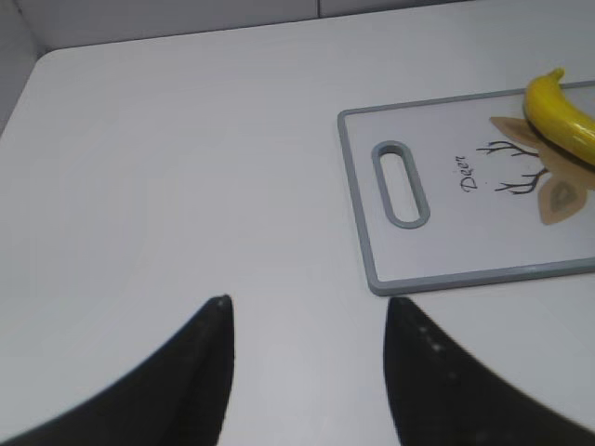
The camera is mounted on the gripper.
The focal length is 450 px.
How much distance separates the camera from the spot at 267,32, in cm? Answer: The range from the camera to the spot at 267,32 is 62.9 cm.
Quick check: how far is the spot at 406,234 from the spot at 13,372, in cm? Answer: A straight line from the spot at 406,234 to the spot at 13,372 would be 34.2 cm long.
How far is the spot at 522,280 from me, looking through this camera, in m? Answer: The distance between the lens and the spot at 522,280 is 0.378 m.
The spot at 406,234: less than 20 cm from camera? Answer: No.
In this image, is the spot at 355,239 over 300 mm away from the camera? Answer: Yes.
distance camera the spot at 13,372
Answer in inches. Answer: The spot at 13,372 appears at a camera distance of 14.4 in.
